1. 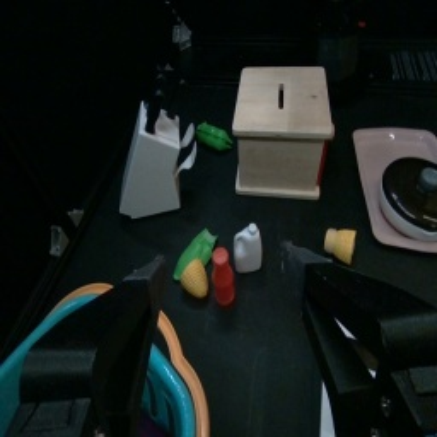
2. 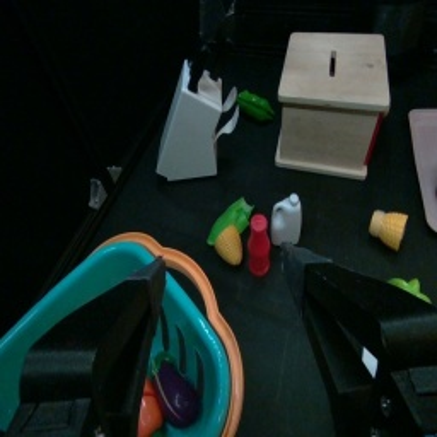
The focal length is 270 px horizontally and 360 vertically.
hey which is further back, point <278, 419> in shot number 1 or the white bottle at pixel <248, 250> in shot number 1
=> The white bottle at pixel <248, 250> in shot number 1
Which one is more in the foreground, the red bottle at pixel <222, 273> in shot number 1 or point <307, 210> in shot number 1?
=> The red bottle at pixel <222, 273> in shot number 1
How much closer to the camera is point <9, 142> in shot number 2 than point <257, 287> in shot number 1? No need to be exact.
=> 8 cm
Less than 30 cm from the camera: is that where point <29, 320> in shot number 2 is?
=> Yes
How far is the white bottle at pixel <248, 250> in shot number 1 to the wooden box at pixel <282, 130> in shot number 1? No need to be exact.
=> Approx. 14 cm
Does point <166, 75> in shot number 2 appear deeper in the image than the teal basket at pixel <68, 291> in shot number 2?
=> Yes
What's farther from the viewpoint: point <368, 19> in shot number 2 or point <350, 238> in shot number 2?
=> Point <368, 19> in shot number 2
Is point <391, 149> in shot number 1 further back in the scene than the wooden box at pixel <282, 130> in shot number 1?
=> Yes
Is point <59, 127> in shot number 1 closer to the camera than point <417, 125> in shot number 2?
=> Yes
